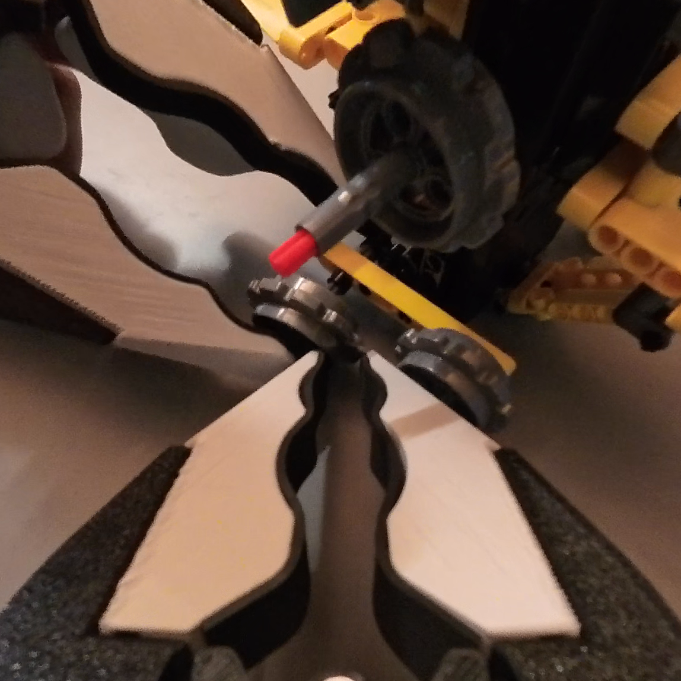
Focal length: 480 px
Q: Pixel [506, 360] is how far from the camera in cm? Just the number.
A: 13.8
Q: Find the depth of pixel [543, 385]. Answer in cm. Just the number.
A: 16.2
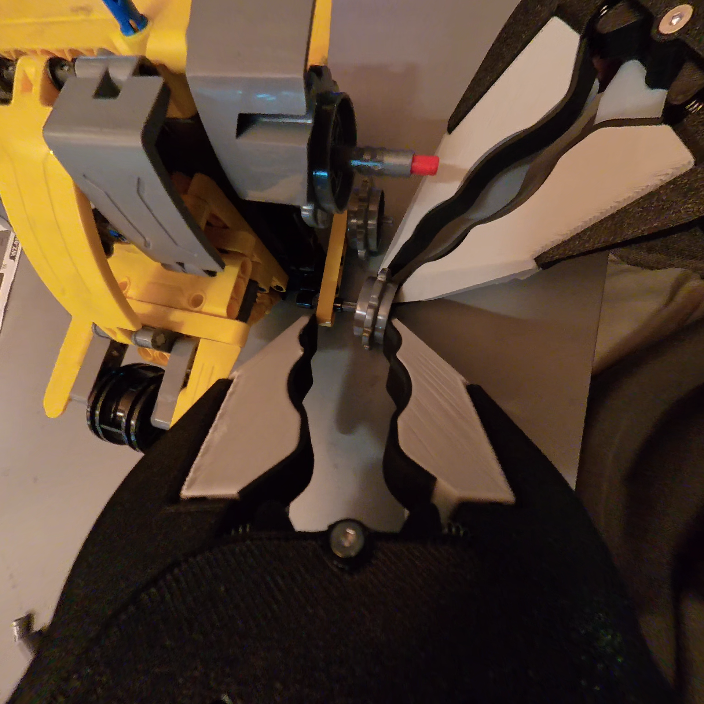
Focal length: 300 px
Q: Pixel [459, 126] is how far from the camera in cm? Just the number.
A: 11.4
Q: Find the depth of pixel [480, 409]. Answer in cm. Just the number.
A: 8.4
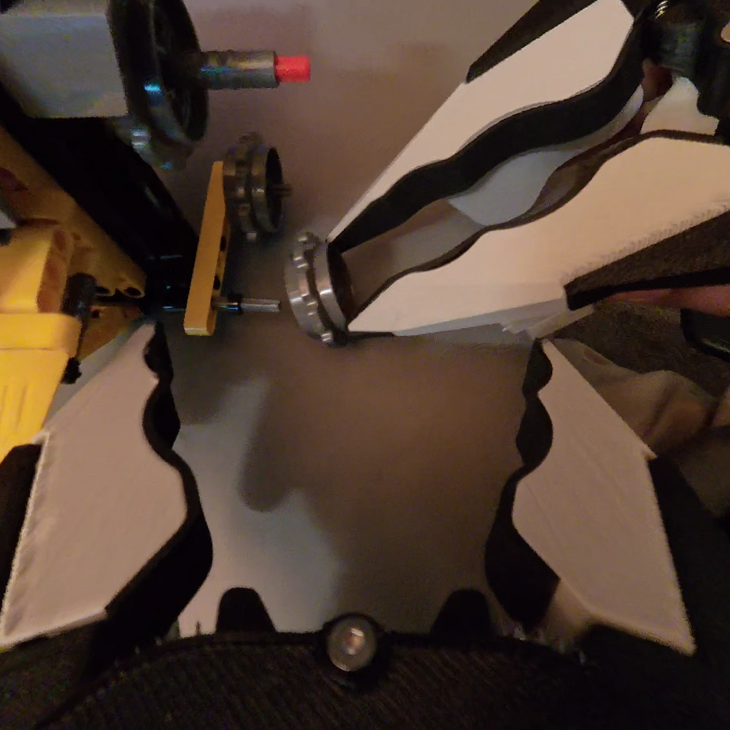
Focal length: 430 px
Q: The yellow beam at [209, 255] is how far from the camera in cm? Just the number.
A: 15.1
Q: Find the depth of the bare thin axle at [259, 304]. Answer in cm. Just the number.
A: 15.8
